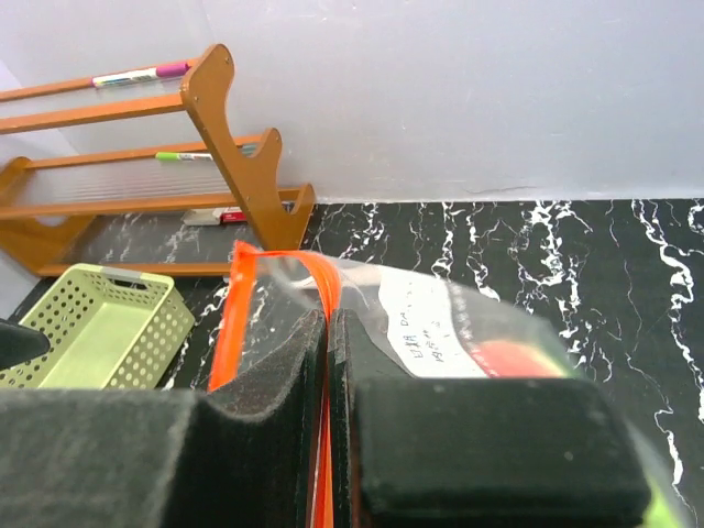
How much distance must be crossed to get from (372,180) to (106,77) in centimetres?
38.4

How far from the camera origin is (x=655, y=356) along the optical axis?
453 mm

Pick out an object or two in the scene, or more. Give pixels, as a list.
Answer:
- zip strip (329, 288)
- white label (429, 326)

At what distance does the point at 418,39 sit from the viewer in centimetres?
52.0

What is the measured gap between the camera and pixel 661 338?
464 millimetres

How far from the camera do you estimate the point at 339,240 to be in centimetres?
67.5

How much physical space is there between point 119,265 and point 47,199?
0.476 ft

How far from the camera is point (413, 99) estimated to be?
0.58 meters

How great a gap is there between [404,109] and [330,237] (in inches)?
8.64

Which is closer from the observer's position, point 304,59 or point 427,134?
point 304,59

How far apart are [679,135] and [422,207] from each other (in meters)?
0.34

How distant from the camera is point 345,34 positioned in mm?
538

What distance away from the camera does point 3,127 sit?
1.657 ft

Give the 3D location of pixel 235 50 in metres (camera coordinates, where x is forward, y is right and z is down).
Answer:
(0.590, -0.161, -0.299)

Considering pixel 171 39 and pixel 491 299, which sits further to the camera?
pixel 171 39

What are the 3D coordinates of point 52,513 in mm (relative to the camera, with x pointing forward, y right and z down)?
(29, -20, 16)

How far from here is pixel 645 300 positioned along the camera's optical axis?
0.50m

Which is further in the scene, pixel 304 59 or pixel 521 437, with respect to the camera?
pixel 304 59
